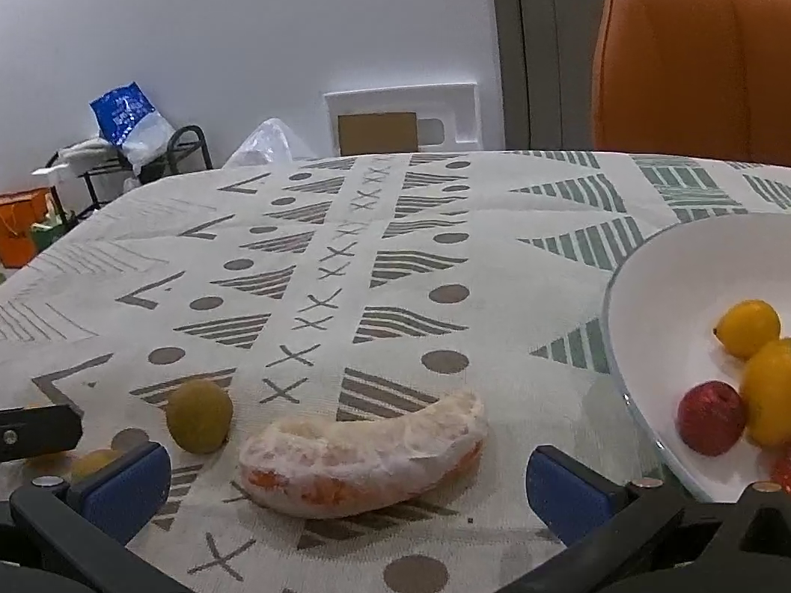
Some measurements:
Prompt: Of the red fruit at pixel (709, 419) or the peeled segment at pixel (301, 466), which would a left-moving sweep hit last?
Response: The peeled segment.

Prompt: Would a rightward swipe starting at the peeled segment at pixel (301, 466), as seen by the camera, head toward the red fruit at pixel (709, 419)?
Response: Yes.

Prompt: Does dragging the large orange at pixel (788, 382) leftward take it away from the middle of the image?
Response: No.

